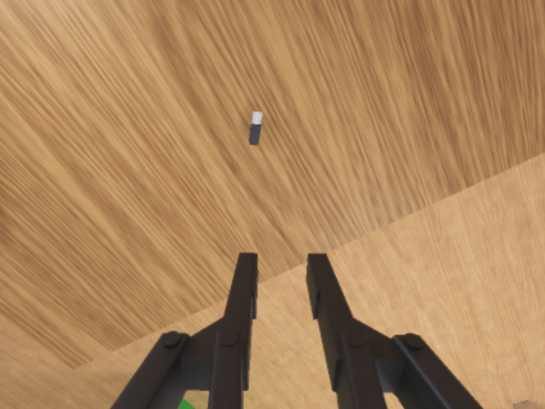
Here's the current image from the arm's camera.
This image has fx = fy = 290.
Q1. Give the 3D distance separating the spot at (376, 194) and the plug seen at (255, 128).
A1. Approx. 8.1 inches.

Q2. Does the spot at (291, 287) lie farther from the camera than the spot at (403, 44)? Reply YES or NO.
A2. YES.

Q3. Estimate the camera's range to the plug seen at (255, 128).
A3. Approx. 15.1 inches.

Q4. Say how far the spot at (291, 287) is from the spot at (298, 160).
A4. Approx. 41.7 inches.

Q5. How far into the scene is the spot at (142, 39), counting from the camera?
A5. Approx. 13.6 inches.

